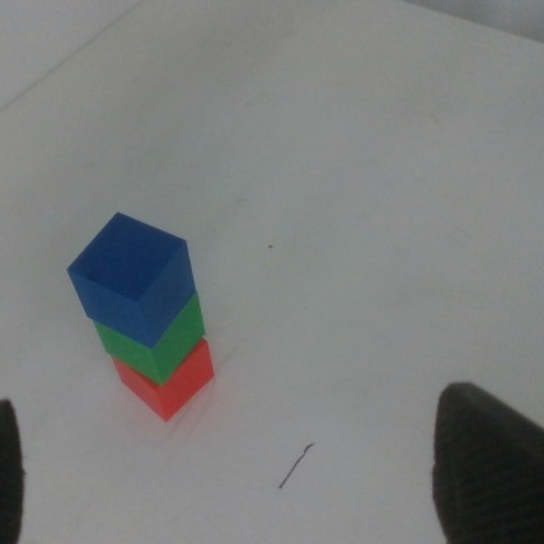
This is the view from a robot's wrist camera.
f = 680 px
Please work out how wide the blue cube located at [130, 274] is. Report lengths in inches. 2.6 in
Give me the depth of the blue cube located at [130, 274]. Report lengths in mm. 378 mm
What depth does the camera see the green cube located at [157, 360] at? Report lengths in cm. 42.4 cm
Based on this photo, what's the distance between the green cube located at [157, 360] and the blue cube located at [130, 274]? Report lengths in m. 0.071 m
